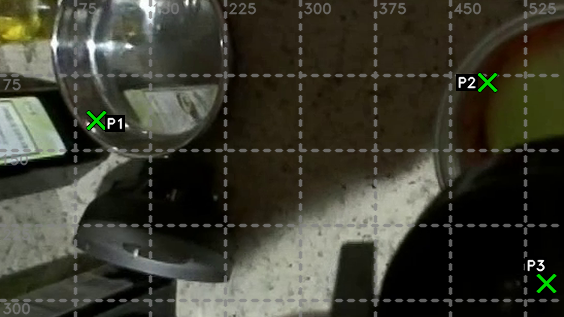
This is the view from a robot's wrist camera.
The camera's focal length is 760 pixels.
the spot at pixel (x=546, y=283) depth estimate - 0.146 metres
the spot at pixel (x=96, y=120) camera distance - 0.518 metres
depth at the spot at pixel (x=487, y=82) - 0.218 metres
